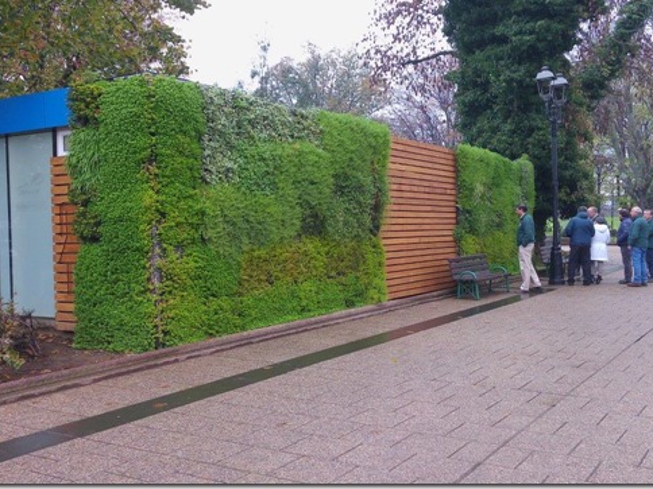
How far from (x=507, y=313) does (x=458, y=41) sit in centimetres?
1061

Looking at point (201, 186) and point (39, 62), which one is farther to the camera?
point (39, 62)

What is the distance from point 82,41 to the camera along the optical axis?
1422 cm

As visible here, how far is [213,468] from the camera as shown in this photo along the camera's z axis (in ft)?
15.3

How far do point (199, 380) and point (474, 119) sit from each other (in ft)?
49.6

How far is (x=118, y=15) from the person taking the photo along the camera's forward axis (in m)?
14.4

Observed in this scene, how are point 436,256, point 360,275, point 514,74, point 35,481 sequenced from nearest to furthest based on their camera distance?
point 35,481, point 360,275, point 436,256, point 514,74

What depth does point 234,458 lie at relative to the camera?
4.86 metres

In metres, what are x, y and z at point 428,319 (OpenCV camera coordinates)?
(1.61, 1.19, 11.40)

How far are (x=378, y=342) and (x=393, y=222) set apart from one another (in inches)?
161

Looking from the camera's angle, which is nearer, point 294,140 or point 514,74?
point 294,140

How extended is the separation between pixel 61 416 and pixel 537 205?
16.4m

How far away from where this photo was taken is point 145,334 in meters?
8.30

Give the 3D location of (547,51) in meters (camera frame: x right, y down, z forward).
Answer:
(5.75, -5.03, 18.72)

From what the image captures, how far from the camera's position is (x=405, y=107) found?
39.3m

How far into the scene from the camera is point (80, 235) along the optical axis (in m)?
8.63

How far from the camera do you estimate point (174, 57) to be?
17201 mm

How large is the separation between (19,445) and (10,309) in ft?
9.86

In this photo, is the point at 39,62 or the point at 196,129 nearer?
the point at 196,129

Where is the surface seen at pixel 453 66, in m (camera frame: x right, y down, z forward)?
(4.82, -6.72, 27.24)

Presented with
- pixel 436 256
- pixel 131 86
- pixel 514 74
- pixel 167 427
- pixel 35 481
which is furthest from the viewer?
pixel 514 74

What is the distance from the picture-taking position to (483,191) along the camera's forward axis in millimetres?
16220

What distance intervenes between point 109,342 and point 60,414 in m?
2.37
